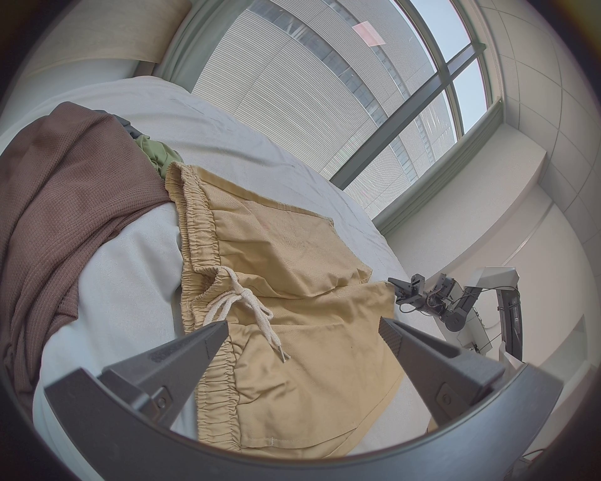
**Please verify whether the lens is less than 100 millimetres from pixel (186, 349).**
yes

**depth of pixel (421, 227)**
I'd say 1645 millimetres.

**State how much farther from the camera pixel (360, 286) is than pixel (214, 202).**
Something like 155 millimetres.

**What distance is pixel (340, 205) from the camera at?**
Close to 863 millimetres.

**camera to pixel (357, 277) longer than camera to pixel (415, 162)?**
no

